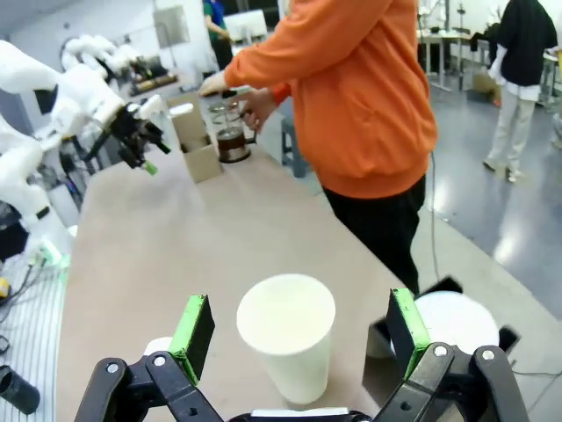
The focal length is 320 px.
The distance from the camera to the pot at column 230, row 141 is 88.5 cm.
The distance from the camera to the white paper cup at column 286, row 334 comes out to 26.1 cm.
The distance between the lens and the white lid at column 457, row 320 is 24.4 cm.
The surface at column 508, row 91 lies at roughly 182.2 cm from the camera.
The camera sees the surface at column 507, row 212 at a depth of 187.7 cm.
Measured from the camera, the surface at column 126, row 37 is 508.5 cm away.
